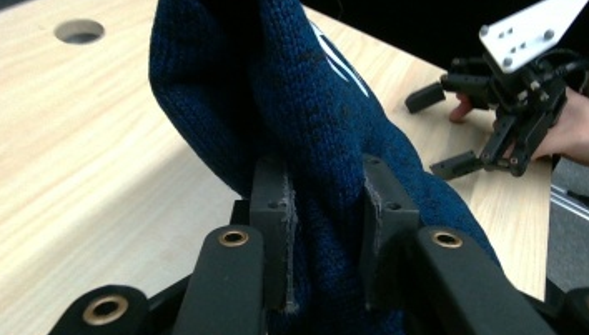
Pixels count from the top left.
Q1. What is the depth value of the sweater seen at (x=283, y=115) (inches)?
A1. 3.4 in

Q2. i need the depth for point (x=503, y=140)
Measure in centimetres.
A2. 31.2 cm

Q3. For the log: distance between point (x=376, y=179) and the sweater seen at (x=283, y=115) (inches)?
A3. 1.1 in

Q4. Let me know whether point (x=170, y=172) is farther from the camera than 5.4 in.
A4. Yes

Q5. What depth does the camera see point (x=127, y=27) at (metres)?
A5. 0.406 m

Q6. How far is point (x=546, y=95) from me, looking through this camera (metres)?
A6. 0.285 m

